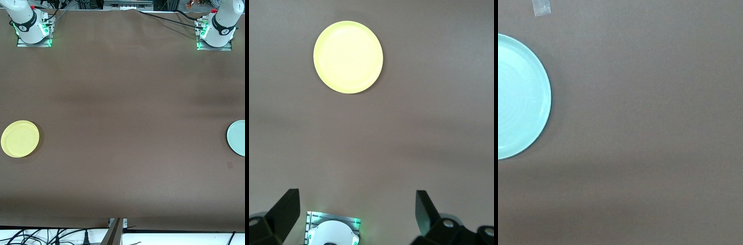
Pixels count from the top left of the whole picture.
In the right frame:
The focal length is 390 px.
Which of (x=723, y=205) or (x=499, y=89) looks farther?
(x=723, y=205)

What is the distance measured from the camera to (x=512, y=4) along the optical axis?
0.541 m

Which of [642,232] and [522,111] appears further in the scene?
[642,232]

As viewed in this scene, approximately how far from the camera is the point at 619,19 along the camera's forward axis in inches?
22.22

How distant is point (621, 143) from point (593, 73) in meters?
0.112

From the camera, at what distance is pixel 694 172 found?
1.991 ft

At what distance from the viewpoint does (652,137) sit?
592 millimetres

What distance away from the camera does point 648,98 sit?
0.584 meters

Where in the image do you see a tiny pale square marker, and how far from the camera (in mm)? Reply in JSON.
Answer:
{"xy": [541, 4], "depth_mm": 547}

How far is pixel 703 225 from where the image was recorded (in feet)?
2.031

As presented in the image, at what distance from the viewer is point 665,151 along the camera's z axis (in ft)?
1.959

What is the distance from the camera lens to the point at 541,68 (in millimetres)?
545

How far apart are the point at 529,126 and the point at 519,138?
23 millimetres

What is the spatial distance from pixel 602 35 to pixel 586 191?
233 millimetres

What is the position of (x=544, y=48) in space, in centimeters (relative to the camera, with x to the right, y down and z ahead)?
(-11.0, -10.7, 55.4)

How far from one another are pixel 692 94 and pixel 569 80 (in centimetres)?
18.0

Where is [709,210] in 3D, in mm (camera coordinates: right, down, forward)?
(133, 135, 617)
